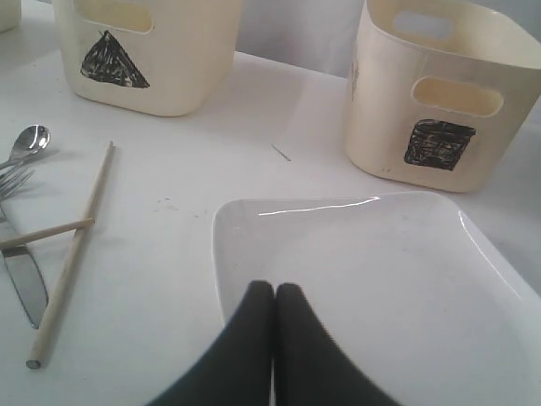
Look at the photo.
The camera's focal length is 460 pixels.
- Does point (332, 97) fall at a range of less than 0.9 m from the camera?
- Yes.
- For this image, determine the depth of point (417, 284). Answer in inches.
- The camera is 14.4 in from point (417, 284).
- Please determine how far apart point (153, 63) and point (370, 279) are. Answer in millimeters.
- I get 283 mm.
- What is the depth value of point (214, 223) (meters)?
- Point (214, 223) sits about 0.375 m away.
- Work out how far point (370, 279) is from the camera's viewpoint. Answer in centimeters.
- Looks like 36.1 cm.
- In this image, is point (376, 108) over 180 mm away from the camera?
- Yes.
